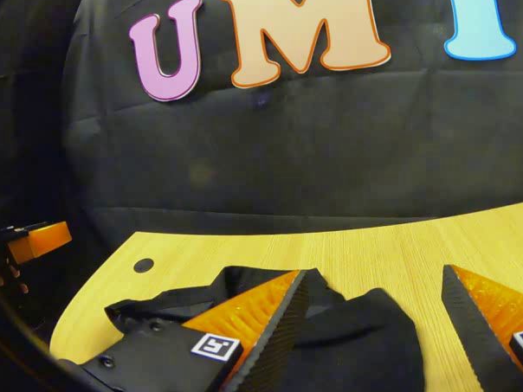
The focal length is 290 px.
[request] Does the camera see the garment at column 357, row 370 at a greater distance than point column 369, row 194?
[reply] No.
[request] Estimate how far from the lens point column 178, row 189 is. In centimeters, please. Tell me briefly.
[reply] Point column 178, row 189 lies at roughly 84.8 cm from the camera.
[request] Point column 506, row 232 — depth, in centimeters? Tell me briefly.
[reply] From where the picture was taken, point column 506, row 232 is about 35.0 cm away.
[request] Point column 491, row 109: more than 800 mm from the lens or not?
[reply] No.
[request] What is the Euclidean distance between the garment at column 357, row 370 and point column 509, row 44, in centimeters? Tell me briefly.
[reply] Straight-line distance, the garment at column 357, row 370 to point column 509, row 44: 70.7 cm.
